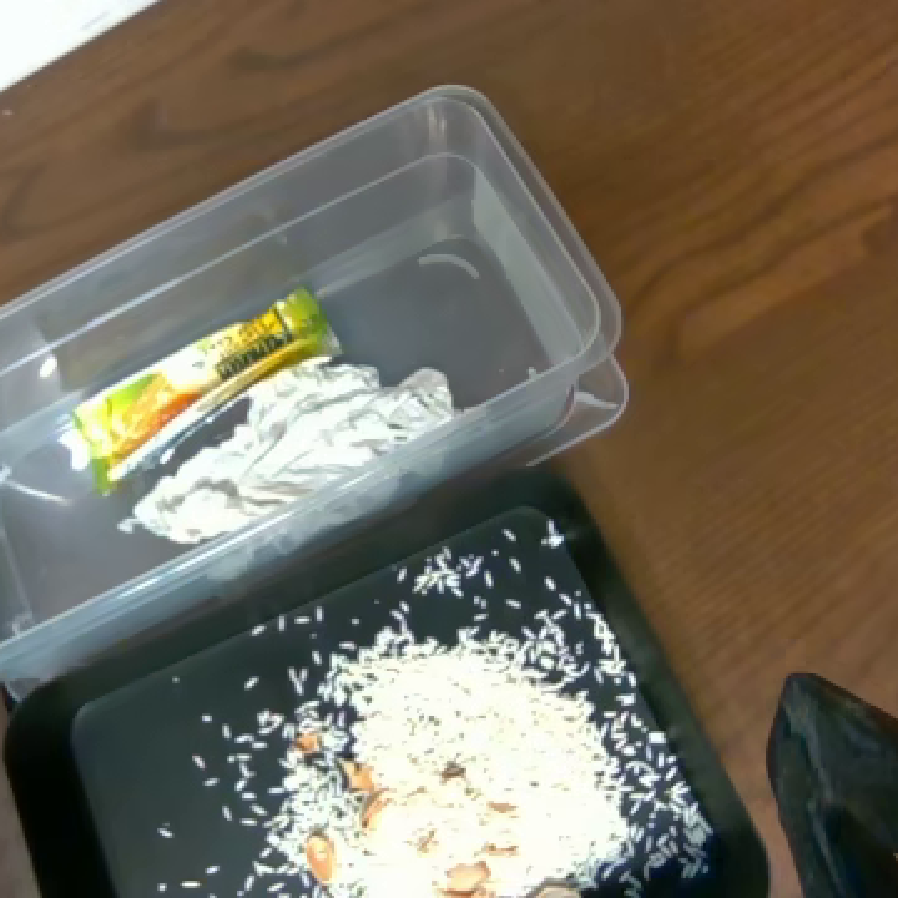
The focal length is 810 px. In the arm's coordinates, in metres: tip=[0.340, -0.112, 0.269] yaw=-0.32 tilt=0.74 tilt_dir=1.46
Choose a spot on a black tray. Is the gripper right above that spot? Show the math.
Black tray: pixel (108, 734)
Where the gripper would land: (477, 702)
Gap right in the picture ≈ -0.170 m
Gap up in the picture ≈ -0.016 m
Picture right, in the arm's axes = (cos(yaw), sin(yaw)) = (cos(-0.32), sin(-0.32)) = (0.949, -0.315)
Picture up, in the arm's axes = (-sin(yaw), cos(yaw)) = (0.315, 0.949)
Move = gap right × picture right + gap up × picture up = -0.170 × (0.949, -0.315) + (-0.016) × (0.315, 0.949) = (-0.166, 0.038) m
New position = tip + move = (0.340, -0.112) + (-0.166, 0.038) = (0.174, -0.074) m
Distance to move = √((-0.166)² + 0.038²) = 0.170 m
Lined up (within 0.02 m)? 0.170 ≥ 0.02, so no
